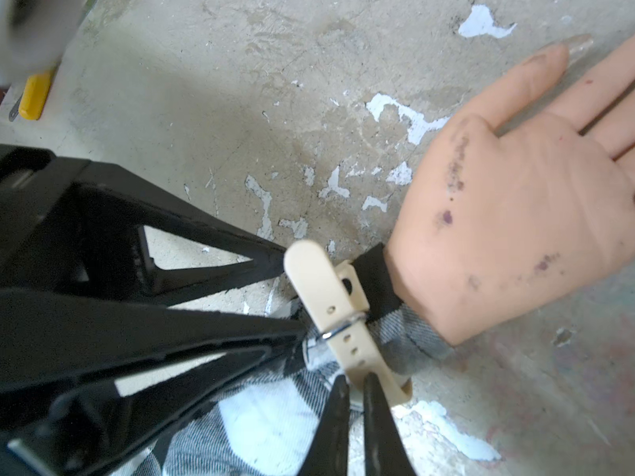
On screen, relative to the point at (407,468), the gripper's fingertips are higher.
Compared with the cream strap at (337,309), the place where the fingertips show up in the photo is lower.
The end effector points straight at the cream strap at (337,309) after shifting 0.6 centimeters left and 2.7 centimeters up.
